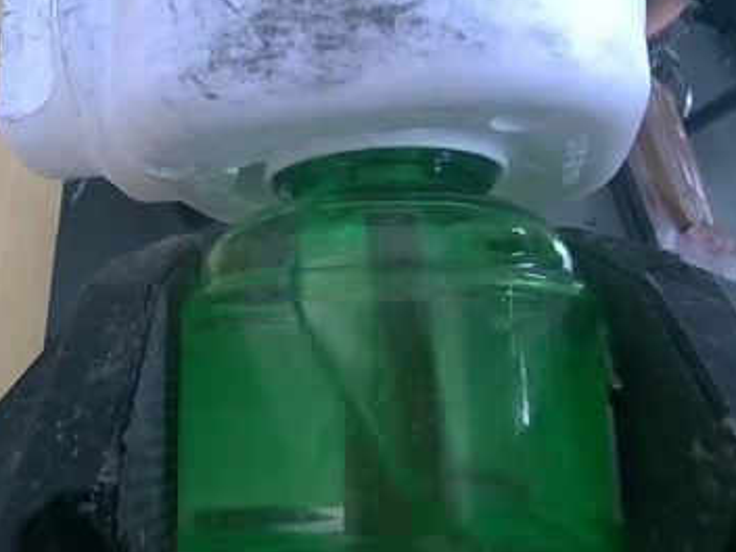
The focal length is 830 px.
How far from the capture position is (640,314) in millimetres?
75

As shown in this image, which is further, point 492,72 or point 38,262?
point 38,262

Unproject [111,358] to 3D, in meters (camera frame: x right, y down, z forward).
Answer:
(-0.021, 0.007, 0.068)

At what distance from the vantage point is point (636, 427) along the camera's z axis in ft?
0.248

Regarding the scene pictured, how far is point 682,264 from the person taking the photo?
78 millimetres

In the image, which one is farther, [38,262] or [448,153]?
[38,262]

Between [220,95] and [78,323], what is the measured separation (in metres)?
0.024

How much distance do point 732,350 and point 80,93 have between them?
0.065m

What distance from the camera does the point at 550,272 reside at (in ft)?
0.248

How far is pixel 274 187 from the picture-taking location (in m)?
0.081

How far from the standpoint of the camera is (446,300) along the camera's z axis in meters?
0.071

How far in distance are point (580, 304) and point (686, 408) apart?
0.013 m

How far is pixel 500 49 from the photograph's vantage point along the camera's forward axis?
0.238ft

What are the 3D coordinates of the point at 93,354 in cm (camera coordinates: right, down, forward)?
(-2.3, 0.6, 6.8)

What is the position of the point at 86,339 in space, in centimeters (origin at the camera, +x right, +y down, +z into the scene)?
(-2.4, 0.5, 6.9)

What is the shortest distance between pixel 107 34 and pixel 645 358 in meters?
0.059

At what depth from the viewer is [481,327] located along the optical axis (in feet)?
0.234

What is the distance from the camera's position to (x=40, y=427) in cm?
6.3

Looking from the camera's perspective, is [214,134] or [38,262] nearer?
[214,134]

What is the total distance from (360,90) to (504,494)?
36 millimetres

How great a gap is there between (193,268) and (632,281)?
4.1 centimetres
